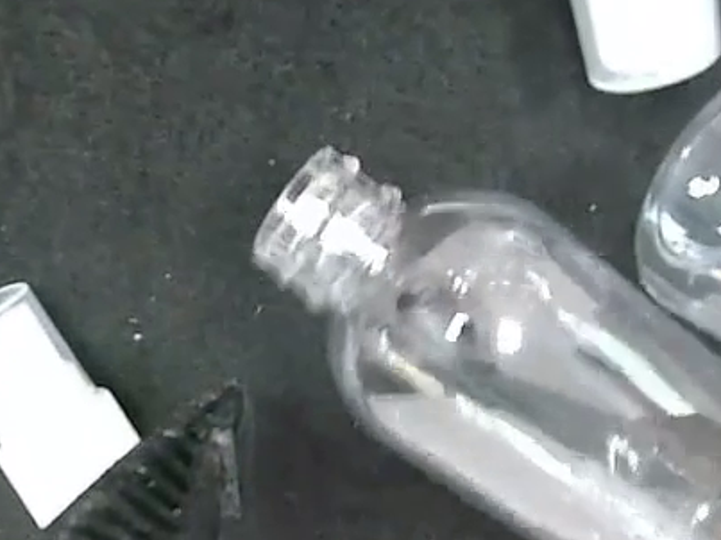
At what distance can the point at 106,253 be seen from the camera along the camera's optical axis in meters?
0.139

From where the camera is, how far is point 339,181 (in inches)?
5.15

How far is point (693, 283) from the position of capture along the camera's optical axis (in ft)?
0.462

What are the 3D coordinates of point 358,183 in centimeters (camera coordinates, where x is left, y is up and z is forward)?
(0.0, 1.4, 13.2)

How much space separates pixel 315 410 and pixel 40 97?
7.4 centimetres

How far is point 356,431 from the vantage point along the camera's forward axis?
157mm

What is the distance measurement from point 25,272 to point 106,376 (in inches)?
0.95

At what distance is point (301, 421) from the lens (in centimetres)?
15.6

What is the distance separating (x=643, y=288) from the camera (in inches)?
5.66

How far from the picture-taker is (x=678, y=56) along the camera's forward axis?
0.402ft

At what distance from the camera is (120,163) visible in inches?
5.18

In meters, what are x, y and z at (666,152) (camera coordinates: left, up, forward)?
(-0.049, 0.019, 0.133)

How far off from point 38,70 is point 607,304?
3.96 inches

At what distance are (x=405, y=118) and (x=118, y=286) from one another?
5.8cm

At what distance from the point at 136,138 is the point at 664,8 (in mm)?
81

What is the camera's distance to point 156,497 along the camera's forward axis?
103 mm

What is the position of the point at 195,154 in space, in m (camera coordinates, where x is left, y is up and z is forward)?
(0.027, 0.019, 0.131)

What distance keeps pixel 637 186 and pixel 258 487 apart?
0.092m
